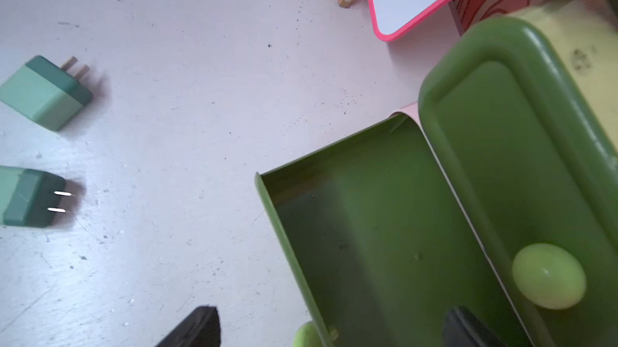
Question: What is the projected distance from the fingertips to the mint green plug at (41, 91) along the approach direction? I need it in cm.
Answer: Roughly 16.0 centimeters ahead of the tips.

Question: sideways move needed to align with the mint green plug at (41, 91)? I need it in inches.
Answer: It comes to 9.8 inches left.

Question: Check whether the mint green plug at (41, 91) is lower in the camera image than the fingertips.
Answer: No.

